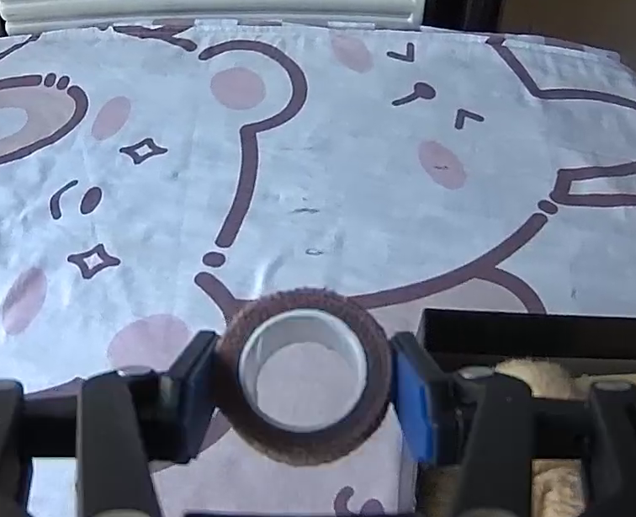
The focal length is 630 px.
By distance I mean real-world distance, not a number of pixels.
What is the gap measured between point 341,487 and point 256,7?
41.3 centimetres

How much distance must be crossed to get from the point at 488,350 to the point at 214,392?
0.227m

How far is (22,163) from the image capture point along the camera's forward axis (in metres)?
0.456

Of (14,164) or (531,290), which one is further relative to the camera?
(14,164)

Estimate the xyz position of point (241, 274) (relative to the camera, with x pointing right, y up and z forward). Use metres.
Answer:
(-0.048, -0.011, 0.395)

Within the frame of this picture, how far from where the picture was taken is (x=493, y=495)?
6.5 cm

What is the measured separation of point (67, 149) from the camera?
0.462 metres

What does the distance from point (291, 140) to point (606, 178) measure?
9.52 inches

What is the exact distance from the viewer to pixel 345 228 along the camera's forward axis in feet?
1.362

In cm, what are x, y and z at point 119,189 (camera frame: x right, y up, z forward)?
(-14.4, 4.8, 43.7)

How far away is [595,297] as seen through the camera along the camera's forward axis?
380mm

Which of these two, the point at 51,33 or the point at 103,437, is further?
the point at 51,33

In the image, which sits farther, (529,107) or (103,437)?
(529,107)

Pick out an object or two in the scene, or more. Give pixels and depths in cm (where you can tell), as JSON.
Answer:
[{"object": "black box", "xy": [592, 334], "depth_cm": 30.8}, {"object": "brown bandage tape roll", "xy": [304, 376]}, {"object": "bear-print cloth", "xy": [298, 181], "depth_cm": 44.0}]

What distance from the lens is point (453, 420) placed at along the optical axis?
0.323ft

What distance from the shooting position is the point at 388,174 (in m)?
0.441

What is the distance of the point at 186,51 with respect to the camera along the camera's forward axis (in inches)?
20.26

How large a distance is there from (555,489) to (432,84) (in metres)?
0.349
